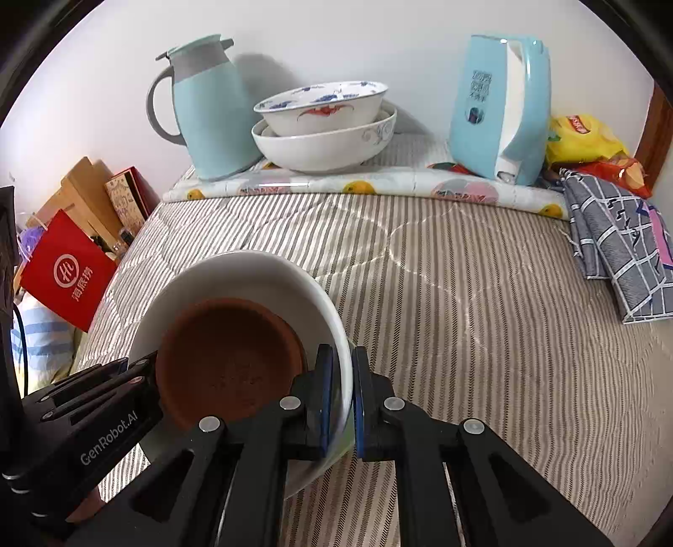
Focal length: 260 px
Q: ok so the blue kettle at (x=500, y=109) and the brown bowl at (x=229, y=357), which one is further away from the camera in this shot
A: blue kettle
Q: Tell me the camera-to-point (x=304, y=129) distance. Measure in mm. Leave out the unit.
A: 249
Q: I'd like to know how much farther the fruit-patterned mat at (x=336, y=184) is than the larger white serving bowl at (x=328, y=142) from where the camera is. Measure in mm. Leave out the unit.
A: 40
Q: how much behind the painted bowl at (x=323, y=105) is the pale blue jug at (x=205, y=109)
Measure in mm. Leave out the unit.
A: 42
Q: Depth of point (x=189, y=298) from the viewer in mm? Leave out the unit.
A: 129
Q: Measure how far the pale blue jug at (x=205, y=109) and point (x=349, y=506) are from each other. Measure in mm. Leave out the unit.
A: 466
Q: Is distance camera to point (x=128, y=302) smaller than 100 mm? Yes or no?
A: No
